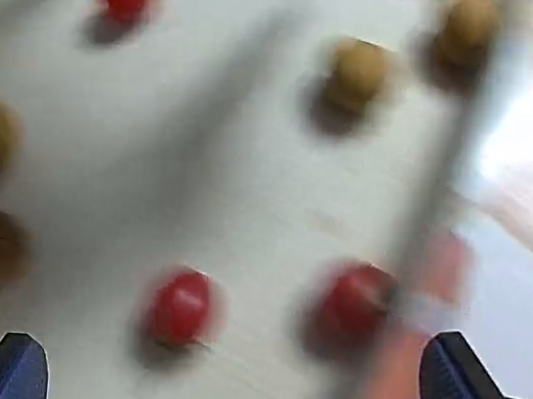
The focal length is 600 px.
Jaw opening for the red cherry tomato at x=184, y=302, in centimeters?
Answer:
Close to 2 cm.
